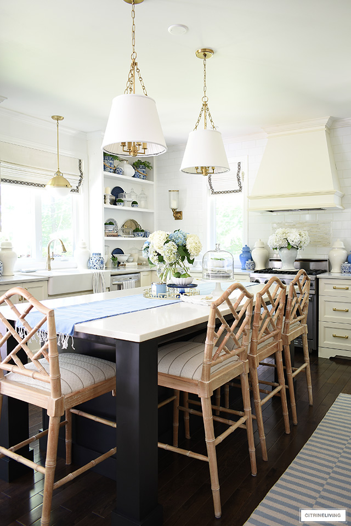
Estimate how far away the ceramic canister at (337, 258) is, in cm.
472.3
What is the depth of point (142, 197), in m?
6.156
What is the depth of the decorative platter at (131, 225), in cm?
610.5
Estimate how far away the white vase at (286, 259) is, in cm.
492.2
